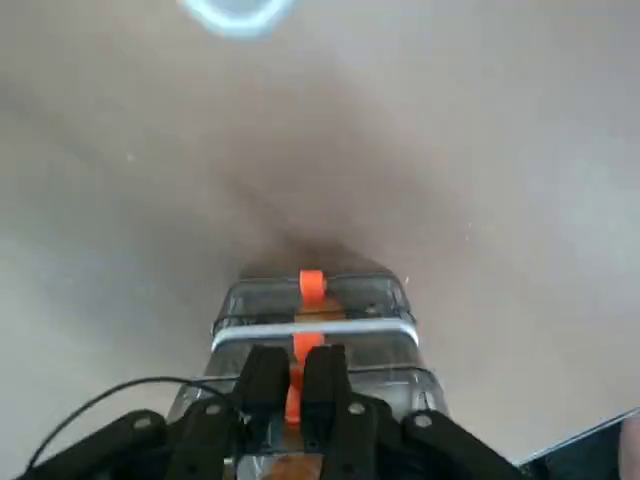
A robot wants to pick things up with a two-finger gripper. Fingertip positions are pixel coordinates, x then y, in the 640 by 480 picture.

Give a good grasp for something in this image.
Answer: [[73, 387], [105, 414]]

